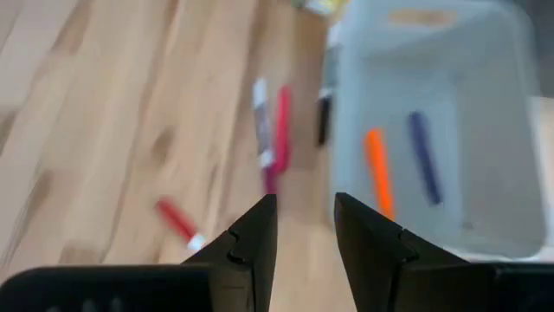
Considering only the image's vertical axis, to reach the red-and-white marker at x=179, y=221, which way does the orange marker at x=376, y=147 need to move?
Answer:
down
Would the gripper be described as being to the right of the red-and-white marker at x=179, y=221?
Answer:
Yes.
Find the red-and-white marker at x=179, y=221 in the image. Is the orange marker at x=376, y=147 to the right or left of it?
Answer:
right
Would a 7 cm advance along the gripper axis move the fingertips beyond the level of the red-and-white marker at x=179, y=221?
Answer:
No.
